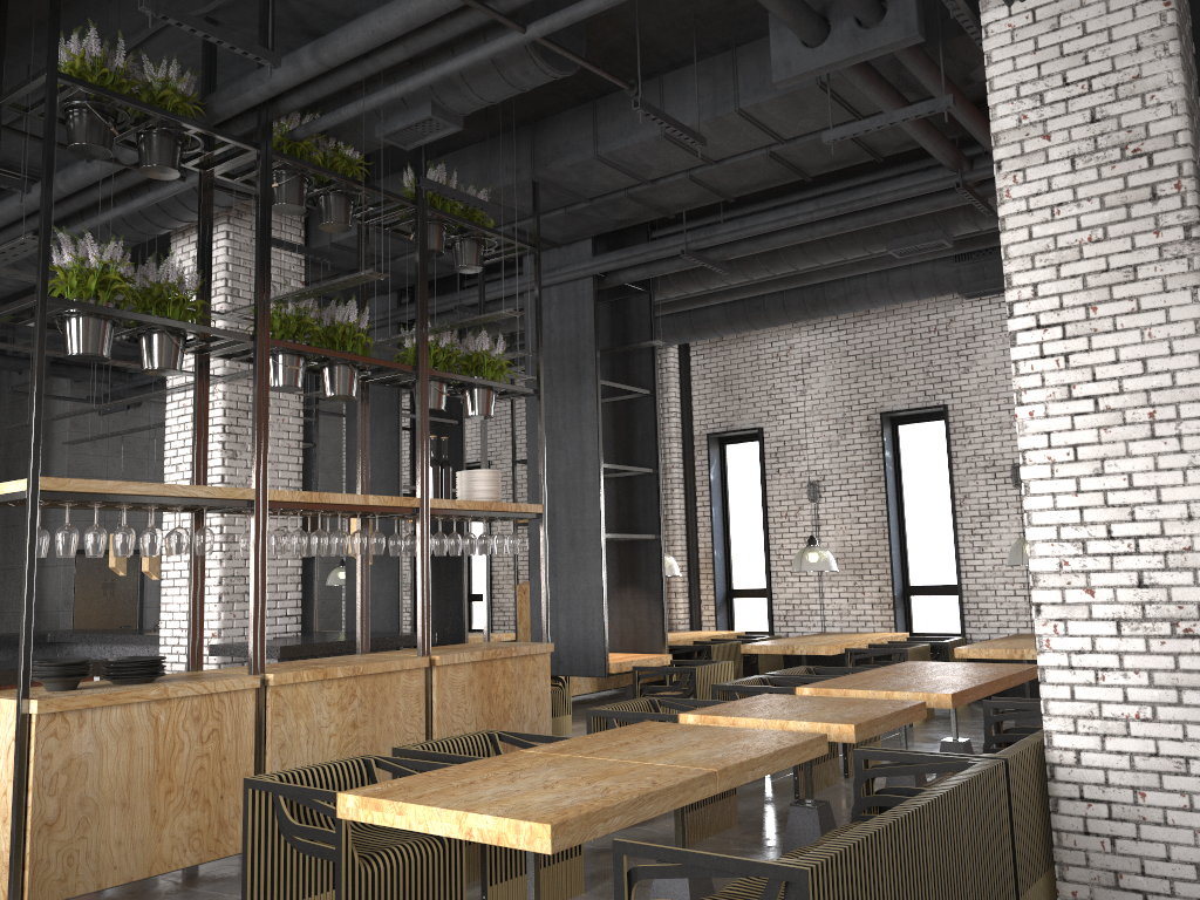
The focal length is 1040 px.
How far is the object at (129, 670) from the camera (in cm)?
526.3
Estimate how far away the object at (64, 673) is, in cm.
499.6
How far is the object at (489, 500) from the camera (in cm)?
752.2
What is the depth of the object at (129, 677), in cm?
526.0
